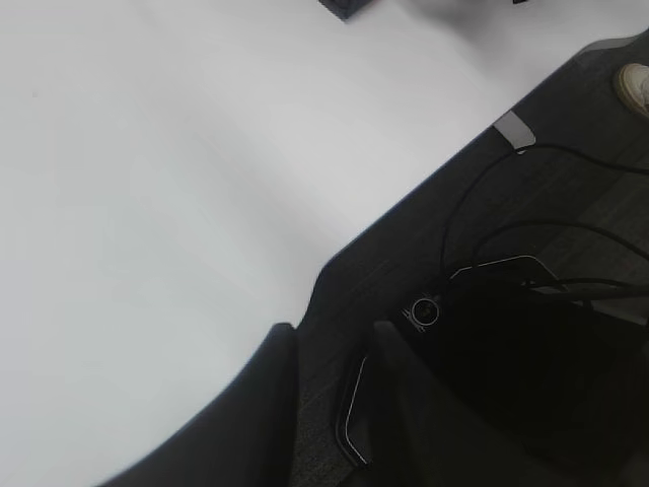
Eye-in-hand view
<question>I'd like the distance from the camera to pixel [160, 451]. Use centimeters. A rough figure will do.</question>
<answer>7cm</answer>
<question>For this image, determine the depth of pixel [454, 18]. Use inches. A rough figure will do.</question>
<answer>18in</answer>
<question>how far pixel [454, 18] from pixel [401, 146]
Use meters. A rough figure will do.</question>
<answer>0.14m</answer>
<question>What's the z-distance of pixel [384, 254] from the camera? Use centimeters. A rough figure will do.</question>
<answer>115cm</answer>
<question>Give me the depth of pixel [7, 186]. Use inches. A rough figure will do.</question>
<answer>16in</answer>
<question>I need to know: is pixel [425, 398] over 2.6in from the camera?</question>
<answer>yes</answer>
